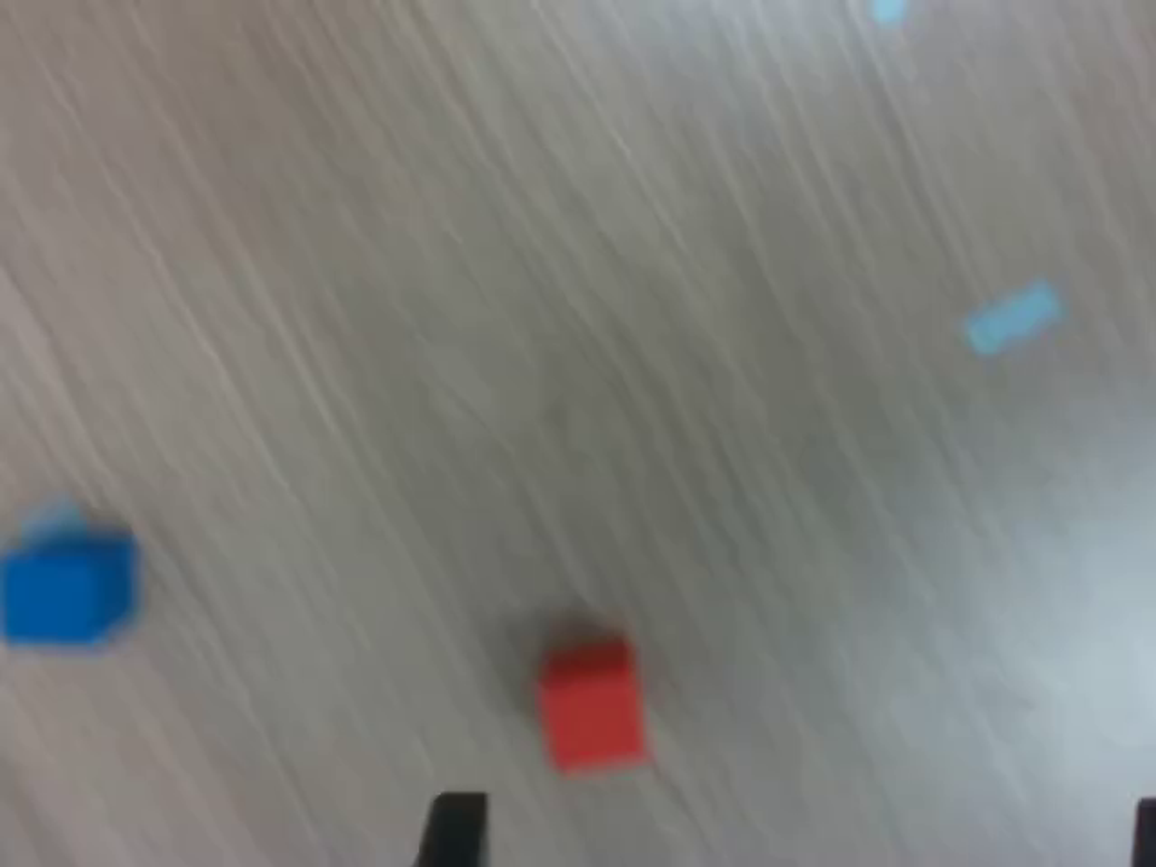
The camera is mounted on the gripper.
The red cube @ (591, 699) less wide than 10 millimeters? Yes or no?

no

Based on this photo, what's the distance between the red cube @ (591, 699) and the blue cube @ (67, 584)?

~138 millimeters

Depth reading at the red cube @ (591, 699)?

~288 millimeters

